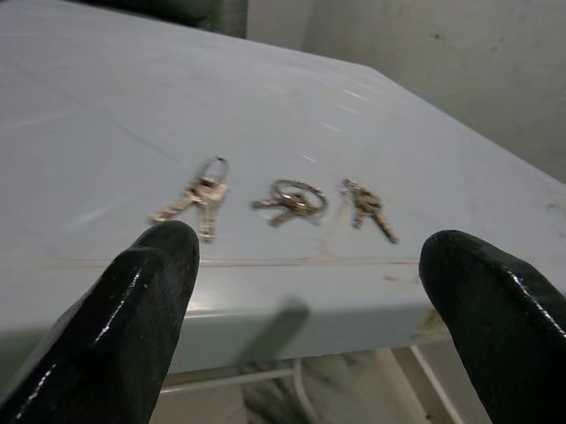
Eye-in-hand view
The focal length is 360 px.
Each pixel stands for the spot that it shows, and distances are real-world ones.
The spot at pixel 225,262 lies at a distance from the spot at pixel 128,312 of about 12.6 centimeters.
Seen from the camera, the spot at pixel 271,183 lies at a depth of 26.5 centimeters.
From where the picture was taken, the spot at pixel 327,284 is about 19.4 centimeters away.
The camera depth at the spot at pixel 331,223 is 24.3 centimeters.
